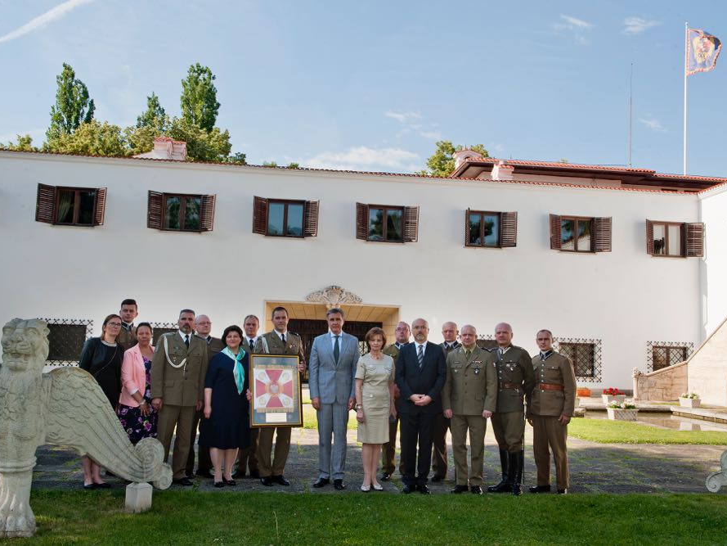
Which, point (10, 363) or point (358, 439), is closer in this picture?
point (10, 363)

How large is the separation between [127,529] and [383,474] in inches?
126

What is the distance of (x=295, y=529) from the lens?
16.3 feet

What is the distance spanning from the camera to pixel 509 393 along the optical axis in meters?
6.76

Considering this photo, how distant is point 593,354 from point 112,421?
17.3 meters

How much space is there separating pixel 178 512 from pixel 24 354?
182 cm

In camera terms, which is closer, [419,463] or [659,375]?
[419,463]

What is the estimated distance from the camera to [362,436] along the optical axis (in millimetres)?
6317

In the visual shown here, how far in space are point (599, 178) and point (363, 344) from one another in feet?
39.3

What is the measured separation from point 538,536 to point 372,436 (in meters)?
1.88

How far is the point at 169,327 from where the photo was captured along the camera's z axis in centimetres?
1813

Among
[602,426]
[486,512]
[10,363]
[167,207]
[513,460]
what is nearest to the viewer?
[10,363]

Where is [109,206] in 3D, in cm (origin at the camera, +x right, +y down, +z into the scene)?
(-751, -195, 1844)

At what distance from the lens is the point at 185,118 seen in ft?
132

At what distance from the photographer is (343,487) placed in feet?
21.3

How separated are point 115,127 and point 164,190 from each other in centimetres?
1698

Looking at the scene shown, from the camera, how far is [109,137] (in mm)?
32414

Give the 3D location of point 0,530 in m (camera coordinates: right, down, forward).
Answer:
(-2.63, 1.86, 4.50)

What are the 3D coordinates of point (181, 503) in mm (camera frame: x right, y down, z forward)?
(-1611, 2046, 5552)

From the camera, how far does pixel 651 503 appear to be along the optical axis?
607cm

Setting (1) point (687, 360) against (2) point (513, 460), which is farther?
(1) point (687, 360)

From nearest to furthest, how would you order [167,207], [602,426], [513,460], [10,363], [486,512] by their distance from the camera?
[10,363], [486,512], [513,460], [602,426], [167,207]

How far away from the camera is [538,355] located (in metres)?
7.09
